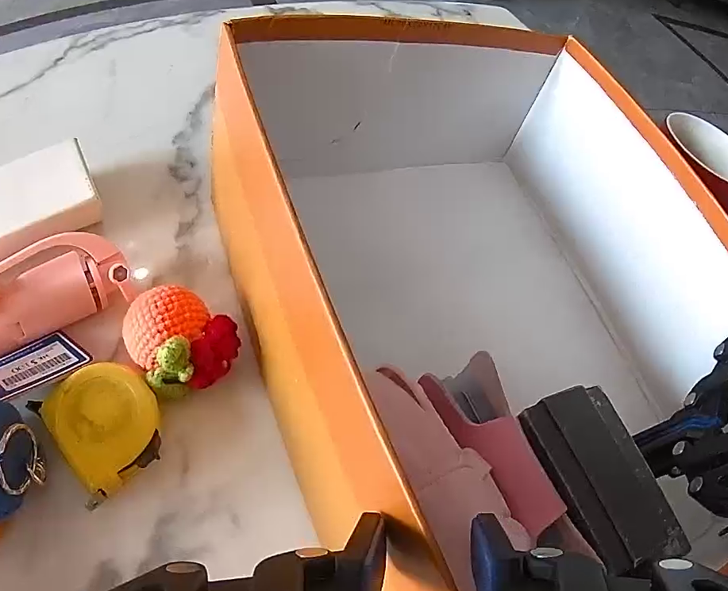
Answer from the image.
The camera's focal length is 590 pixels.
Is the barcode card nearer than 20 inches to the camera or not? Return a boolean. true
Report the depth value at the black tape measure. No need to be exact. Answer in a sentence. I don't see a black tape measure.
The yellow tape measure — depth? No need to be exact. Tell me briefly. 9 inches or so.
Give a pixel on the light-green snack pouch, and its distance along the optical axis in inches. I can't tell, because I don't see any light-green snack pouch.
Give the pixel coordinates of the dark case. (598, 477)
